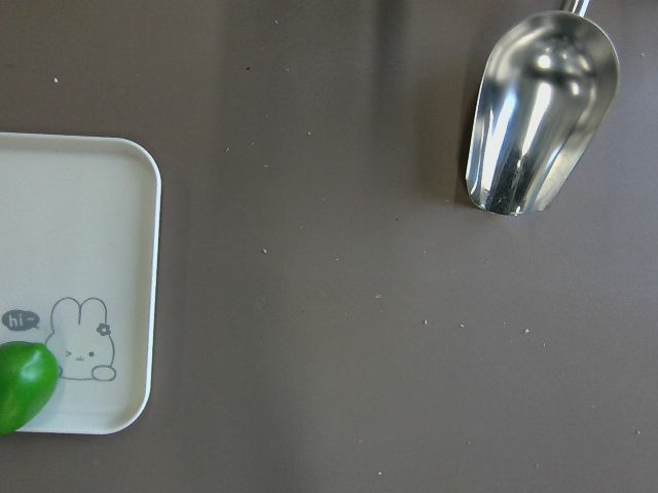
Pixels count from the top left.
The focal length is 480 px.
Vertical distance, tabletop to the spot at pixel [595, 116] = 1.2 inches
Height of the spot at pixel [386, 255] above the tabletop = 0.0 inches
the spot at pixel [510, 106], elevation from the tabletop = 0.9 inches
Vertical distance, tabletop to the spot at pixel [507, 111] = 0.9 inches
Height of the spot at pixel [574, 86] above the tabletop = 1.1 inches
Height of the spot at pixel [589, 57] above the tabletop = 1.4 inches
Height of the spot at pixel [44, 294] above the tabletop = 0.0 inches
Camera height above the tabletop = 14.8 inches
